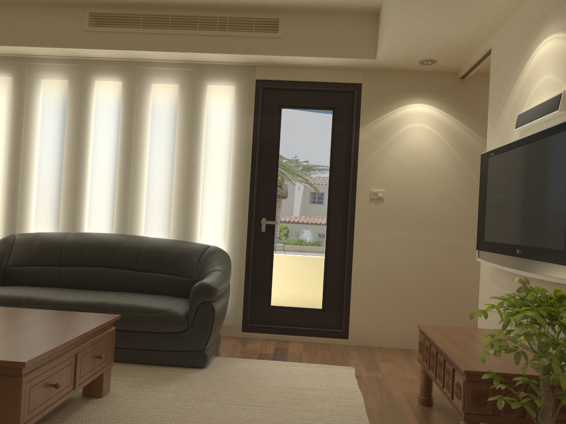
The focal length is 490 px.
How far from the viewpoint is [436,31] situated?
3643 mm

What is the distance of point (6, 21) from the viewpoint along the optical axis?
453 centimetres

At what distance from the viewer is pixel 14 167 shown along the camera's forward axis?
4.79 m

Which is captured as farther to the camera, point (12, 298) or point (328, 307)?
point (328, 307)

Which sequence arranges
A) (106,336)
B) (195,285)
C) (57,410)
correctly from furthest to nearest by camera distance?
(195,285) > (106,336) > (57,410)

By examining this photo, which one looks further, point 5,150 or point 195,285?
point 5,150

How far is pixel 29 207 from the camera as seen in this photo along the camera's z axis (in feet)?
15.7

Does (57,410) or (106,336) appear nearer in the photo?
(57,410)

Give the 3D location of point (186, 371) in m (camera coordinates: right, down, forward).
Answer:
(-0.70, 1.16, 3.54)

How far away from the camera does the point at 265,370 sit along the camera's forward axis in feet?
12.1

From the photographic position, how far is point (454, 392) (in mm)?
2428

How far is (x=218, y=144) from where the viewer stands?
15.4 feet

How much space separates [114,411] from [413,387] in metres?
2.01

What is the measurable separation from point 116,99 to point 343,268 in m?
2.73

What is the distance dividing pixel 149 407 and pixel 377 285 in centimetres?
244

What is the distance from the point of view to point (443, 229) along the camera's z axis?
457 centimetres

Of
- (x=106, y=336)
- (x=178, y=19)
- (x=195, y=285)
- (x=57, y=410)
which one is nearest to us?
(x=57, y=410)

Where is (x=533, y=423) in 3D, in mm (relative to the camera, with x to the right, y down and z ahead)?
(1153, 974, 2259)

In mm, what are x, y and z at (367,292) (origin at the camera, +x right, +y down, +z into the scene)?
(790, 759, 4594)

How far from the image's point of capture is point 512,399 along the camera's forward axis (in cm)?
194

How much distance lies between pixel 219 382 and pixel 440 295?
2.28 m

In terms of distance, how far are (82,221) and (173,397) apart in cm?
238

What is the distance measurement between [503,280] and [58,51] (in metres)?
4.29
